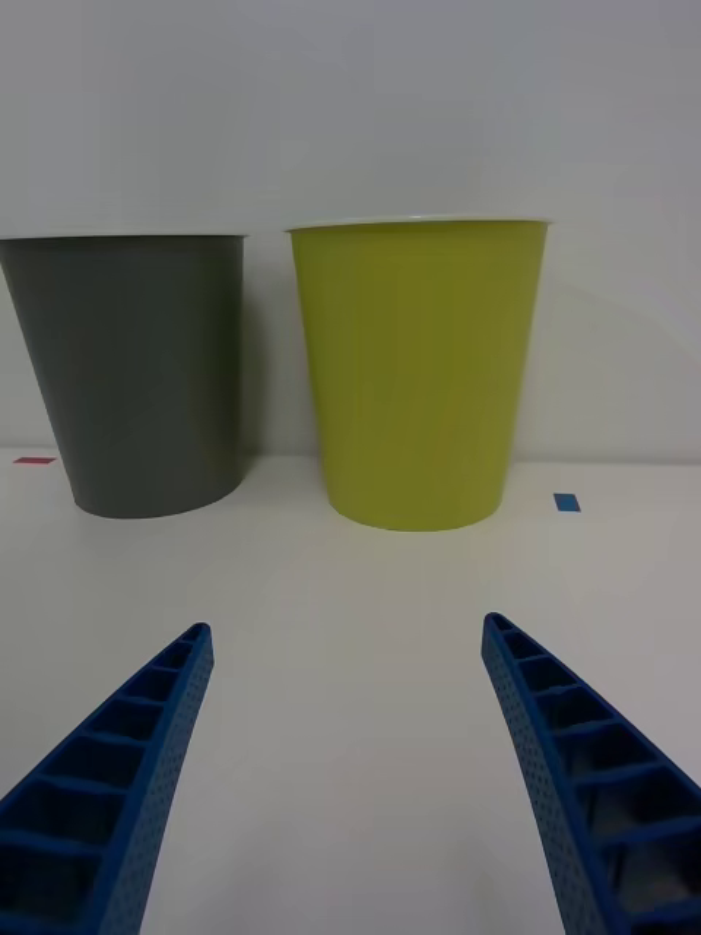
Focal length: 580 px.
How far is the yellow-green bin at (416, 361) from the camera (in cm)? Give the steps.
Physical size: about 23.0 cm
Edges: (419, 219), (419, 529)
Apparent size = 529 - 219 = 310 px
Distance = focal length * physical size / apparent size = 580 * 23.0 / 310 = 43.0 cm
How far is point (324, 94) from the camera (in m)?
0.50
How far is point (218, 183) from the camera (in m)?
0.55
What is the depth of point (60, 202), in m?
0.58
